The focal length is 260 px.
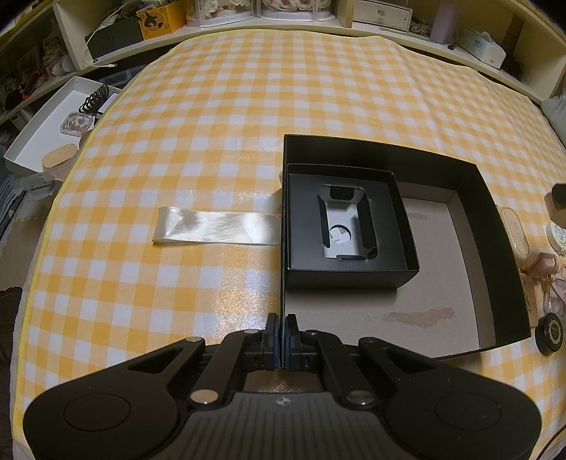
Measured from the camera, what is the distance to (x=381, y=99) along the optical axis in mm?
331

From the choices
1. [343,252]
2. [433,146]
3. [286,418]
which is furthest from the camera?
[433,146]

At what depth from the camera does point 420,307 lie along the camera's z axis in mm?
213

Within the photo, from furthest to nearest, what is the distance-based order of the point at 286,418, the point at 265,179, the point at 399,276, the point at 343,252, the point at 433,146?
the point at 433,146, the point at 265,179, the point at 343,252, the point at 399,276, the point at 286,418

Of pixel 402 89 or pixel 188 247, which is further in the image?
pixel 402 89

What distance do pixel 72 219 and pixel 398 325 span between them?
1.161 feet

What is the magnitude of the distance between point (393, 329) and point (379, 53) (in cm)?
51.2

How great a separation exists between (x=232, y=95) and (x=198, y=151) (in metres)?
0.119

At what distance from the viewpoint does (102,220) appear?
23.1 centimetres

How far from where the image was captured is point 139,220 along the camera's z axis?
0.234m

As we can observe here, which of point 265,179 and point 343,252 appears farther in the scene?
point 265,179

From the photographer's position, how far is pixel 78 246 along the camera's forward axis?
0.716 ft

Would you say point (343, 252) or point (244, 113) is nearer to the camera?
point (343, 252)

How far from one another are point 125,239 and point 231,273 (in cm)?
11.6

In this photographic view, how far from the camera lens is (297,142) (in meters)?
0.207

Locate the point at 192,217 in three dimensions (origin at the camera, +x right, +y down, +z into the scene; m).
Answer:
(-0.084, -0.037, 0.234)

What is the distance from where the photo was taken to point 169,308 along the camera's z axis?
0.206 metres

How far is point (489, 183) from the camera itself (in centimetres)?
28.6

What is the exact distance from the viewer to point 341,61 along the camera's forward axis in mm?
368

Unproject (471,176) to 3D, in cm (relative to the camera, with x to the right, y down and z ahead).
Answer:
(19.8, -8.5, 21.6)

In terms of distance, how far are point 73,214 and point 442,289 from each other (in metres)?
0.401

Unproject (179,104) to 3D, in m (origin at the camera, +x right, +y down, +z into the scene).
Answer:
(-0.145, -0.217, 0.307)

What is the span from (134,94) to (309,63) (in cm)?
29.8
